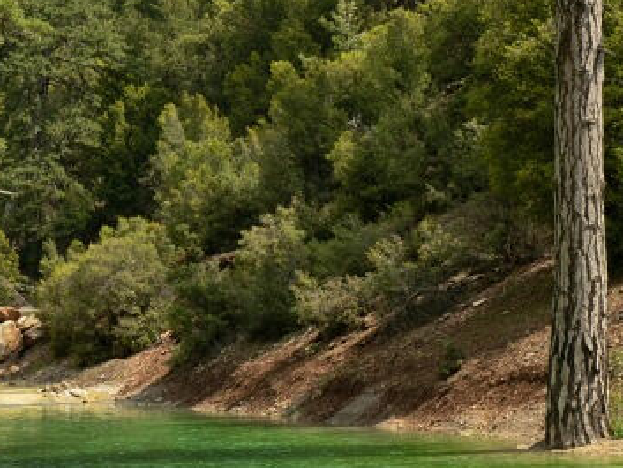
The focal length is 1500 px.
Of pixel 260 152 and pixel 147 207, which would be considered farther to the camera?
pixel 147 207

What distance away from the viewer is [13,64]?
205 feet

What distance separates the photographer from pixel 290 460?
2184cm

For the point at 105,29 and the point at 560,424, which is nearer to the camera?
the point at 560,424

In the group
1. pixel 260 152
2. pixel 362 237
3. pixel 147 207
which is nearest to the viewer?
pixel 362 237

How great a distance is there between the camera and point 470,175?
117 feet

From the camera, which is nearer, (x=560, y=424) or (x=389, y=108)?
(x=560, y=424)

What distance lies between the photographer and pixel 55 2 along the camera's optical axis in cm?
6569

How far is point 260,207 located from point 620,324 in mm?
18273

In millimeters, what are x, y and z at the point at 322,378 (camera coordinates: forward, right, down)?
(31248, 217, 3015)

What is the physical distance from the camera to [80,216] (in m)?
60.2

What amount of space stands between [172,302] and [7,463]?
1920cm

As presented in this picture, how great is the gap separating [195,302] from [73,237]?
81.8 ft

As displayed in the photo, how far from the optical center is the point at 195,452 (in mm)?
23540

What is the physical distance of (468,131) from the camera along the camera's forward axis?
35920 mm

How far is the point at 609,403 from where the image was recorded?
22.7m

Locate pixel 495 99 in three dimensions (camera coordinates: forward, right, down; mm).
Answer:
(30355, 3666, -2688)

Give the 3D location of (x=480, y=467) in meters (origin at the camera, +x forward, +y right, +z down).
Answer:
(19.91, 2.22, 3.07)

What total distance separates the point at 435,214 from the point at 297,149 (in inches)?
289

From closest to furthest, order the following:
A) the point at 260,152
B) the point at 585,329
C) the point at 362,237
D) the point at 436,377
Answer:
1. the point at 585,329
2. the point at 436,377
3. the point at 362,237
4. the point at 260,152

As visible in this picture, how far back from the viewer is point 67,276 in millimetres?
45192

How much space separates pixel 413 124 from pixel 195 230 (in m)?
10.9

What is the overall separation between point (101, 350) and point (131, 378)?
13.0 feet
